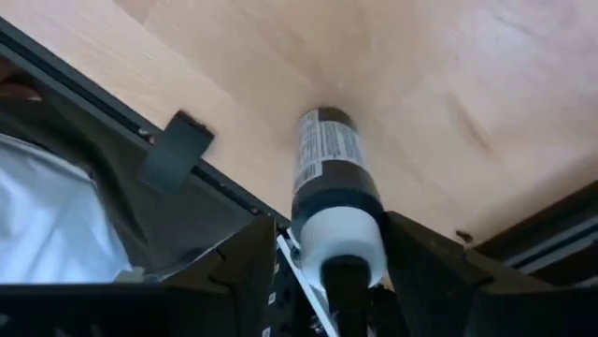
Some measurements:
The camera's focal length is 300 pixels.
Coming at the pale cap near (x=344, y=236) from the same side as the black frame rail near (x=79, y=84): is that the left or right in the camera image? left
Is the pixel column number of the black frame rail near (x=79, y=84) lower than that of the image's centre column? yes
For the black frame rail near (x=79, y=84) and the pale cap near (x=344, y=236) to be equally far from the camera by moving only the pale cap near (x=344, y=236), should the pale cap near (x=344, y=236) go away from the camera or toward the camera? away from the camera
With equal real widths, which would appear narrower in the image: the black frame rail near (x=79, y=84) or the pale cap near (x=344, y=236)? the black frame rail
